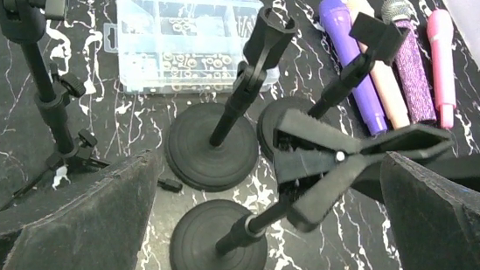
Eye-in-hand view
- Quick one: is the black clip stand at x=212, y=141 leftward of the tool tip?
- yep
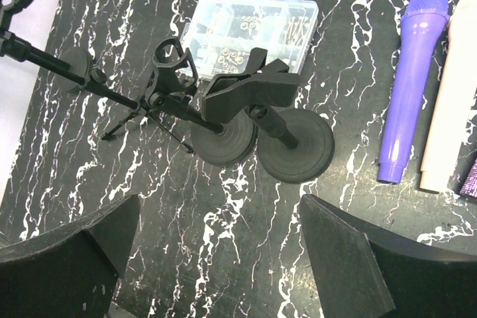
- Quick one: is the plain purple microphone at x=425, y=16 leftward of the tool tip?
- nope
